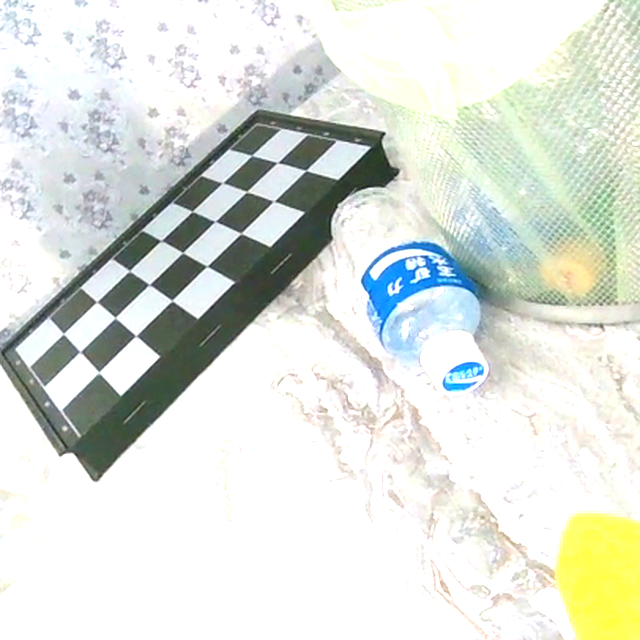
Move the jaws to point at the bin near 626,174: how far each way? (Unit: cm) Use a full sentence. To point right at the bin near 626,174, I need to shift 16.5 cm right and 1.4 cm up.
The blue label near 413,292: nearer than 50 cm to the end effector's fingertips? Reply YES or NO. YES
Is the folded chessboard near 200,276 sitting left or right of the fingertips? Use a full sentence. From the hand's current position, the folded chessboard near 200,276 is to the left.
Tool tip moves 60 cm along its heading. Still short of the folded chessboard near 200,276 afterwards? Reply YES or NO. NO
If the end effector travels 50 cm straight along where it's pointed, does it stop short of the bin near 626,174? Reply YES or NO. NO
